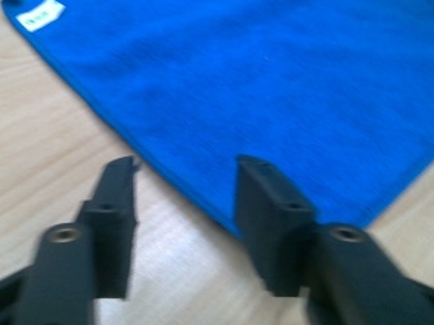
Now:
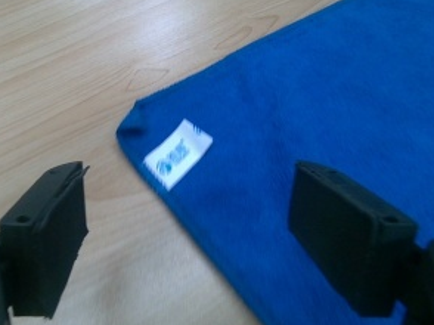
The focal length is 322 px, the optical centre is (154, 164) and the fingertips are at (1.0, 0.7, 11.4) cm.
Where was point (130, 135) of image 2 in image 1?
[9, 2]
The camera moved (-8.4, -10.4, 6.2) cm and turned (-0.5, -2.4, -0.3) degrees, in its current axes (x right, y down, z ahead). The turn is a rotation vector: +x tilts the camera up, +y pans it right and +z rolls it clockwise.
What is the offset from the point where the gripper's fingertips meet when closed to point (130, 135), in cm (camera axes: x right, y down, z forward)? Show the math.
Same point in image 1: (9, 2)
Lens distortion: small
Corrected for the turn = (9, 2) rotated by (0.5, 2.4, 0.3) degrees = (25, 1)
Disparity in y = 1 - 135 = -134 px
Pixels from centre = 1 - 164 = -163 px
Depth = (focal length * move down - pixels from centre * move ahead) / disparity = (322 * (-10.4) - (-163) * 6.2) / (-134) = (-3348.8 - (-1010.6)) / (-134) = -2338.2 / (-134) = 17.4 cm
Right of the camera = (x - centre x) * depth / focal length = (130 - 154) * 17.4 / 322 = -1.3 cm
Down from the camera = (y - centre y) * depth / focal length = (135 - 164) * 17.4 / 322 = -1.6 cm
From the fingertips = (right, down, depth) - fingertips = (-1.3, -1.6, 17.4) - (1.0, 0.7, 11.4) = (-2.3, -2.3, 6.0) cm
Would closing now pinch that exact spot? no
